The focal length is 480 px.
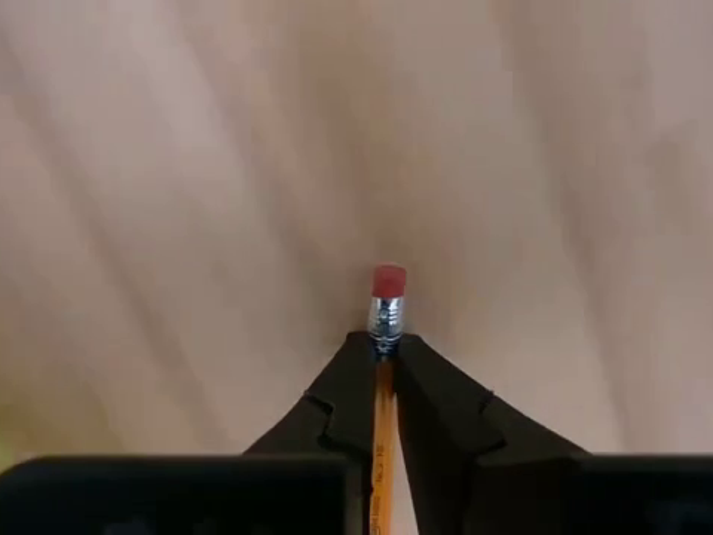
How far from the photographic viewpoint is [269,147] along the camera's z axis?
0.387ft

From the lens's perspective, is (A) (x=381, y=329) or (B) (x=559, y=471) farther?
(A) (x=381, y=329)

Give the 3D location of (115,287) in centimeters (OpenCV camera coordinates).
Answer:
(-6.5, 0.5, 12.6)

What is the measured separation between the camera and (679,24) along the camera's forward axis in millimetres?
116

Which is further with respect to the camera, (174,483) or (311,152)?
(311,152)

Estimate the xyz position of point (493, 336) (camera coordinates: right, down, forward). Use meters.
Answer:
(0.039, 0.019, 0.136)

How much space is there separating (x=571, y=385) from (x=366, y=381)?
0.089m

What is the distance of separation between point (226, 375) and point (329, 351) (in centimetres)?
3.0

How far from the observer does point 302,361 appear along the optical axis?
135 mm

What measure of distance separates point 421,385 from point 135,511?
52 mm

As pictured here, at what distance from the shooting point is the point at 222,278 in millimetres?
127

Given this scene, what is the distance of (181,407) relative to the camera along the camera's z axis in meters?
0.138

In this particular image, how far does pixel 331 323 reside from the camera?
132mm

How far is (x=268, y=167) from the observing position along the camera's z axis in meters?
0.120

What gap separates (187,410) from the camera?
138mm

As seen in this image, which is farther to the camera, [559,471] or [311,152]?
[311,152]
